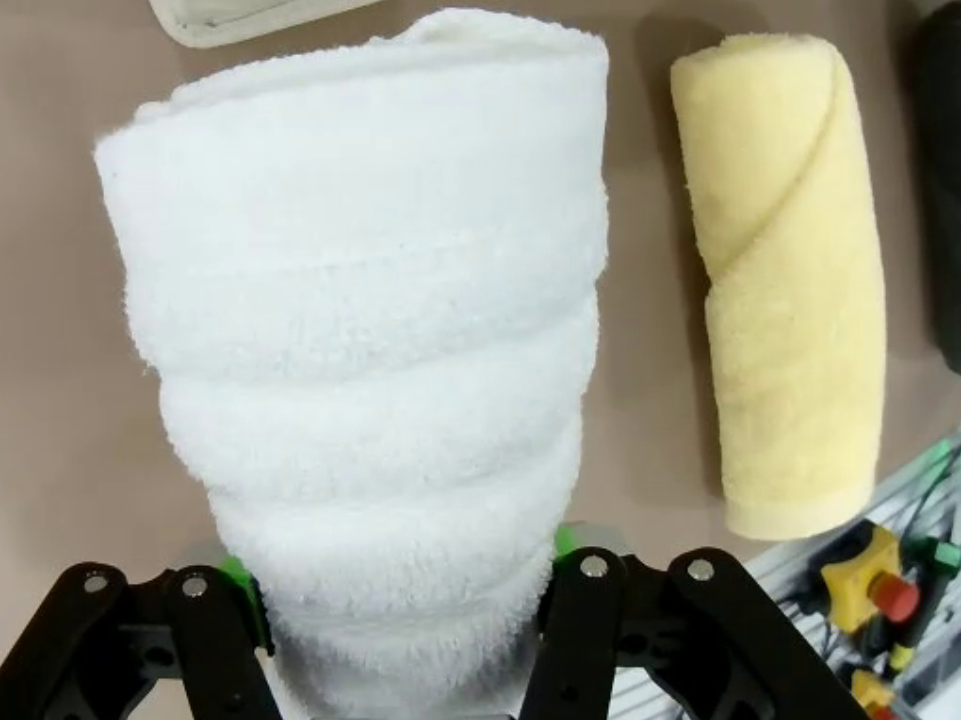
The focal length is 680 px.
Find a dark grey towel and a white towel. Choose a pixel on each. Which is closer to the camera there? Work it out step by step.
Dark grey towel: at (958, 42), depth ≈ 24.2 cm
White towel: at (358, 230), depth ≈ 7.5 cm
Comparison: 7.5 < 24.2
Answer: white towel
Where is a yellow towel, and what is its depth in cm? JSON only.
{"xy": [765, 102], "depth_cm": 21.5}
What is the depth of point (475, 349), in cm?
8.4
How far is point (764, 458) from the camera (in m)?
0.256
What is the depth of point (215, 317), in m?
0.081
